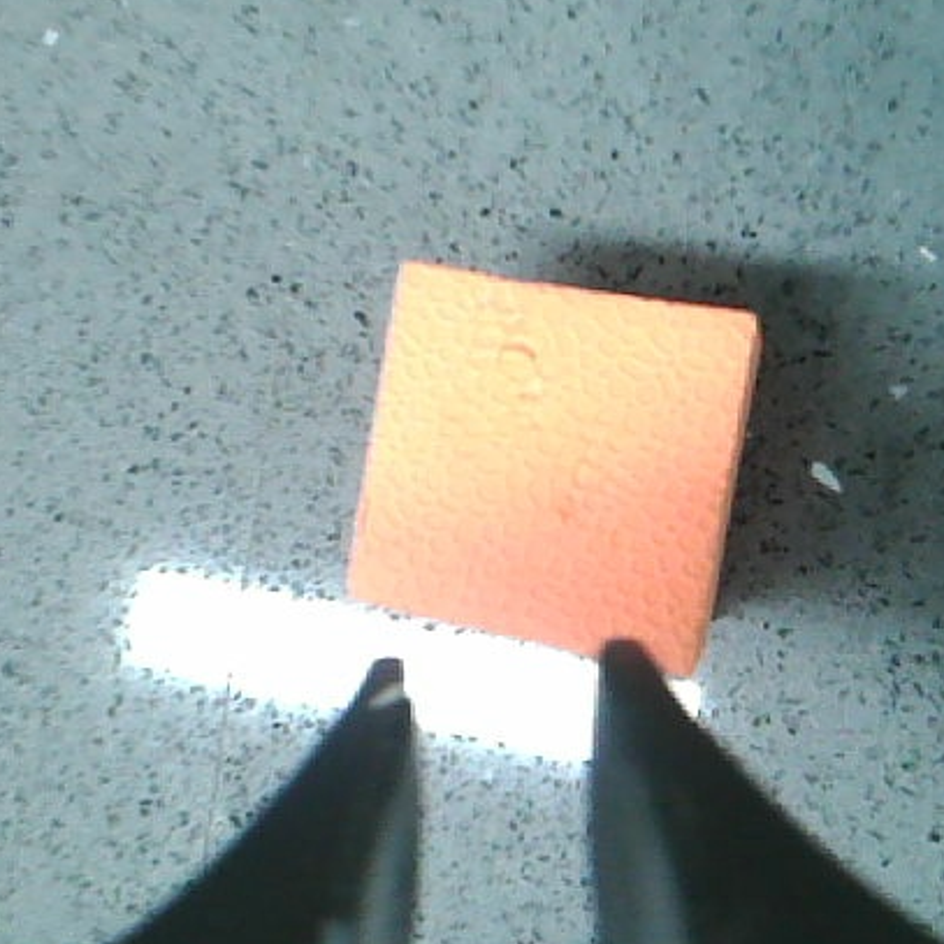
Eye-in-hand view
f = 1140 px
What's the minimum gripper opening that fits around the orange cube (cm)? 6.0 centimeters
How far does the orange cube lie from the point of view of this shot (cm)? 18.5 centimeters
